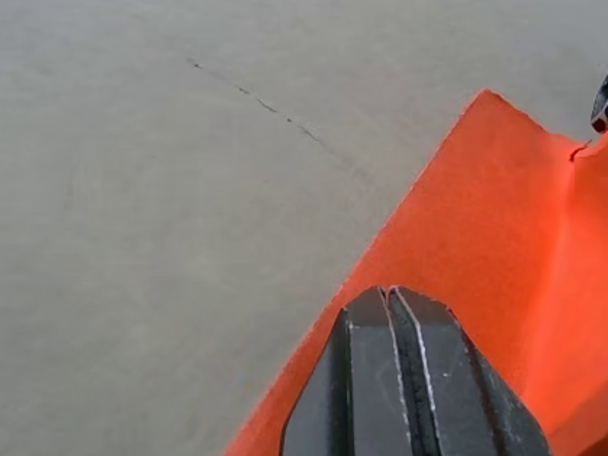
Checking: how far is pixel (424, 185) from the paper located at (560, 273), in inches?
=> 1.4 in.
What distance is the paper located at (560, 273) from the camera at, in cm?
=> 12.5 cm.
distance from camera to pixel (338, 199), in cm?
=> 12.0 cm.
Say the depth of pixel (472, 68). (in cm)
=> 17.2 cm.
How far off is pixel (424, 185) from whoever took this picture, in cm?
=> 13.2 cm.
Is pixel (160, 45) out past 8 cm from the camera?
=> Yes.
